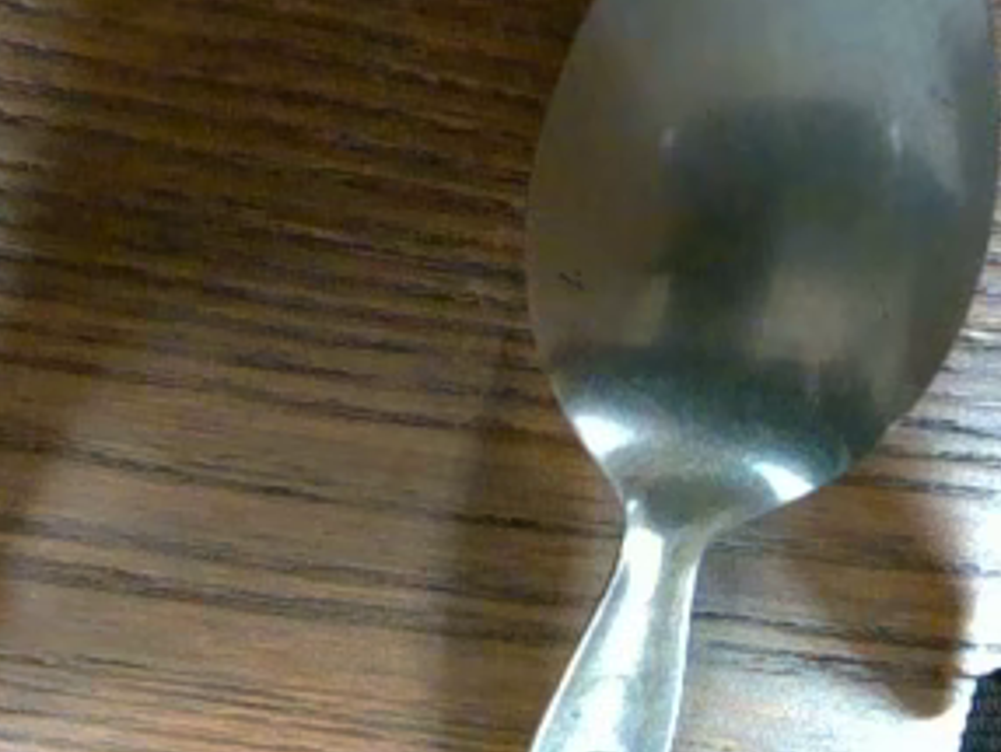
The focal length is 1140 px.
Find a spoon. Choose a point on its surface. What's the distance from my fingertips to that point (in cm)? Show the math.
Where the fingertips would meet: at (419, 737), depth ≈ 9.5 cm
Spoon: at (771, 127), depth ≈ 7.0 cm
Forward = object depth - fingertip depth = 7.0 - 9.5 = -2.5 cm
Right of the fingertips ≈ 2.2 cm
Down from the fingertips ≈ -4.7 cm
Distance = √(forward² + right² + down²) = √((-2.5)² + 2.2² + (-4.7)²) = 5.8 cm
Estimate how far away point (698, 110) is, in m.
0.070
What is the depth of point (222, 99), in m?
0.077
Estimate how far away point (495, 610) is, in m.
0.095
